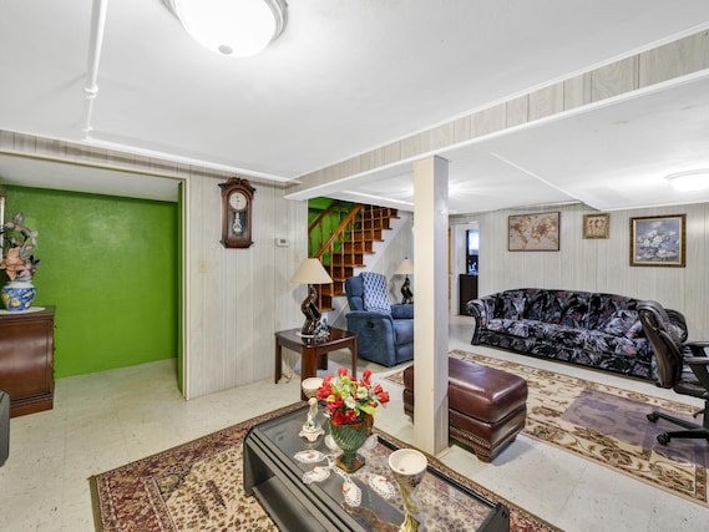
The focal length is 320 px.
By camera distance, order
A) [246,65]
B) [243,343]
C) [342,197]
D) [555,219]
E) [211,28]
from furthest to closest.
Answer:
1. [555,219]
2. [342,197]
3. [243,343]
4. [246,65]
5. [211,28]

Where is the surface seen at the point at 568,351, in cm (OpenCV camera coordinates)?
(276, 111, 415)

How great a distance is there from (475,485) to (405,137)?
2.33m

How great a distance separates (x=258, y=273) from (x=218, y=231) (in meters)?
0.63

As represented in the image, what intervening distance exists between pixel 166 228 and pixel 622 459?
5.03m

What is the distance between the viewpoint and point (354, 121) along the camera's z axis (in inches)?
82.0

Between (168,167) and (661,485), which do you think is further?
(168,167)

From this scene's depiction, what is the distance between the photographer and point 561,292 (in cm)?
495

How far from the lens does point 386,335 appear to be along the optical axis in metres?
3.96

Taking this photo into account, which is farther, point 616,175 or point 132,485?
point 616,175

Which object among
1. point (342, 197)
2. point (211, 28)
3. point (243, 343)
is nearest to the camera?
point (211, 28)

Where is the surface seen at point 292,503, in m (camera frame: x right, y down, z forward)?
(-0.33, 1.26, 1.69)

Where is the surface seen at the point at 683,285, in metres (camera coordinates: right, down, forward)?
(4.39, 0.27, 4.31)

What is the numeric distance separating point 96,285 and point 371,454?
148 inches

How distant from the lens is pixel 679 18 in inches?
46.8

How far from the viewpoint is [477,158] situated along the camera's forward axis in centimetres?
276

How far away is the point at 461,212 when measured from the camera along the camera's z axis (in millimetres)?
6014

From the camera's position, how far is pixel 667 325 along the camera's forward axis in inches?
104

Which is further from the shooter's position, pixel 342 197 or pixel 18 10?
pixel 342 197

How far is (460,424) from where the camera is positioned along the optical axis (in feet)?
7.45

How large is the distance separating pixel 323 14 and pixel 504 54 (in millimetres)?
801

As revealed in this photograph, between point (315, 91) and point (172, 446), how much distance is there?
2.58 m

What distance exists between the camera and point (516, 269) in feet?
19.0
